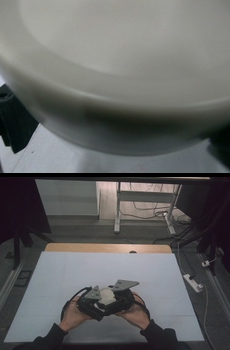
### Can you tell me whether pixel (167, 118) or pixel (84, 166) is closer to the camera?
Pixel (167, 118).

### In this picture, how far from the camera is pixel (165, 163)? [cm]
15.8 centimetres.

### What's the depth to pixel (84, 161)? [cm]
15.3 centimetres.

